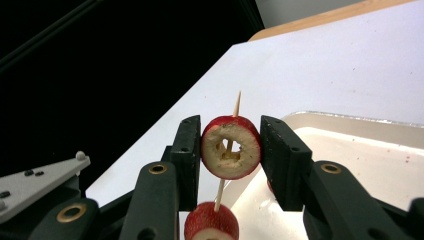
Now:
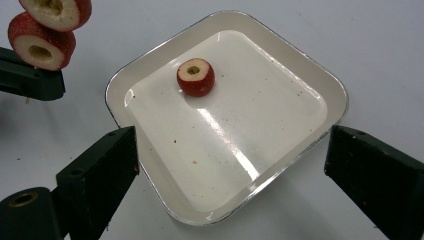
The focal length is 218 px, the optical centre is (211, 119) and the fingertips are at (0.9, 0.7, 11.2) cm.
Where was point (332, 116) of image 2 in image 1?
out of view
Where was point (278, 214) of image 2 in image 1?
out of view
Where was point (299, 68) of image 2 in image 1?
[388, 135]
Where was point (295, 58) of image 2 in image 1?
[376, 128]
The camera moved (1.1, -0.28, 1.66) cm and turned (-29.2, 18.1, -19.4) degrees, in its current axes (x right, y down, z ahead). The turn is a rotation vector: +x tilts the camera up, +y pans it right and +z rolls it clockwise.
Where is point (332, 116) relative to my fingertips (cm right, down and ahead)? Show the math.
Match in image 1: out of view, so can't triangulate
Depth by eye ≈ 15.5 cm
Right of the camera = (x - centre x) × depth / focal length = (332 - 211) × 15.5 / 218 = 8.6 cm
Down from the camera = (y - centre y) × depth / focal length = (116 - 119) × 15.5 / 218 = -0.2 cm
Offset = (right, down, depth) - fingertips = (8.6, -0.2, 15.5) - (0.9, 0.7, 11.2) = (7.7, -0.9, 4.3) cm
Between the fingers? no
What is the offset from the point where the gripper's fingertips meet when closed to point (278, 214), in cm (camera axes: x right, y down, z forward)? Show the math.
Match in image 1: out of view, so can't triangulate
Depth by eye ≈ 14.0 cm
Right of the camera = (x - centre x) × depth / focal length = (278 - 211) × 14.0 / 218 = 4.3 cm
Down from the camera = (y - centre y) × depth / focal length = (214 - 119) × 14.0 / 218 = 6.1 cm
Offset = (right, down, depth) - fingertips = (4.3, 6.1, 14.0) - (0.9, 0.7, 11.2) = (3.4, 5.4, 2.8) cm
Between the fingers? no
